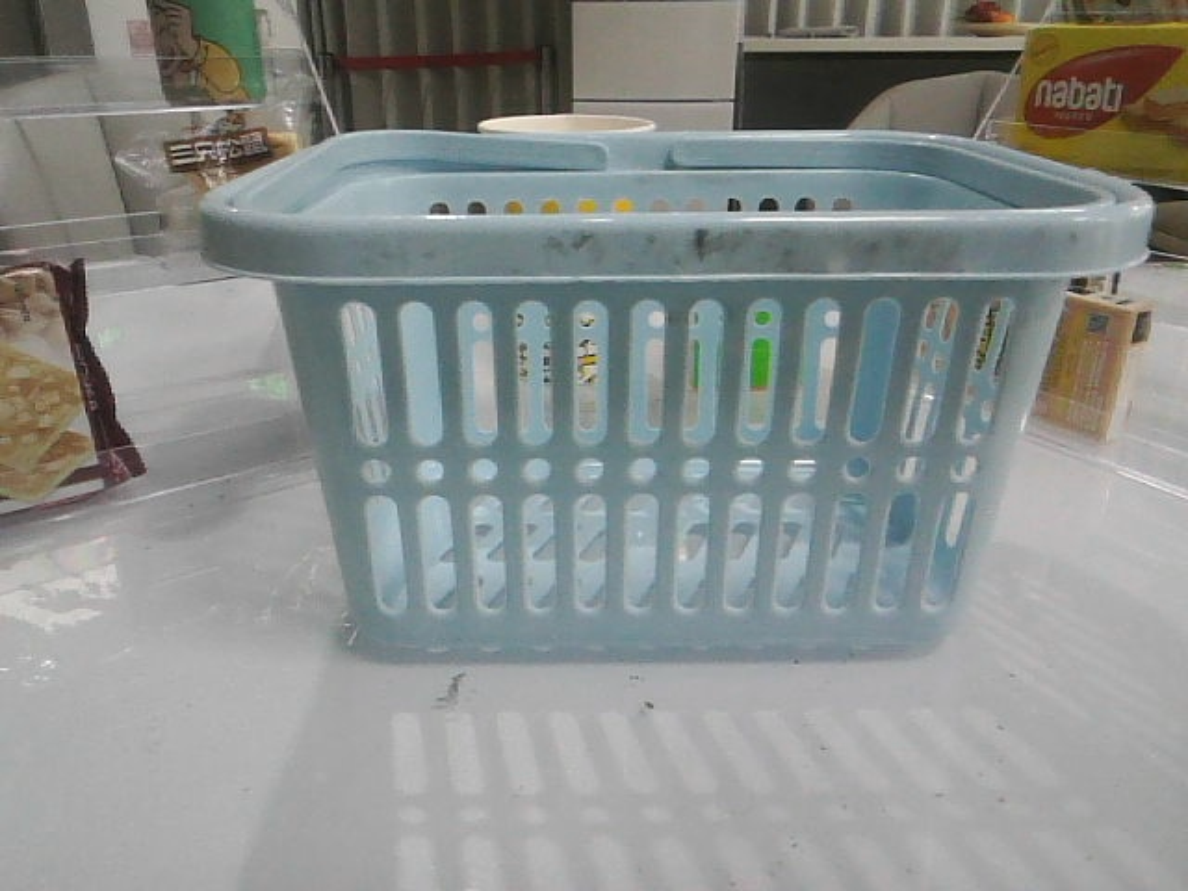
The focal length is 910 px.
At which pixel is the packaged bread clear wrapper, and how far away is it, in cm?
(167, 160), 54.9 cm
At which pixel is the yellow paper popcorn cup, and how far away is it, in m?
(548, 121), 0.680 m
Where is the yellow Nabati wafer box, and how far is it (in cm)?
(1114, 95), 58.3 cm
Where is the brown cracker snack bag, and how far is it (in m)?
(64, 440), 0.474 m
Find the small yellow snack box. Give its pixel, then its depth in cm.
(1079, 385), 54.3 cm
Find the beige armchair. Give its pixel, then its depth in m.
(973, 103), 1.629 m
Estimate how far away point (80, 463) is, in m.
0.477
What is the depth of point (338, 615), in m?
0.399
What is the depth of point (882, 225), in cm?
26.9
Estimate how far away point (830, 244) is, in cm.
27.0
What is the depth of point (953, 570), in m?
0.352
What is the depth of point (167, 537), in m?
0.462
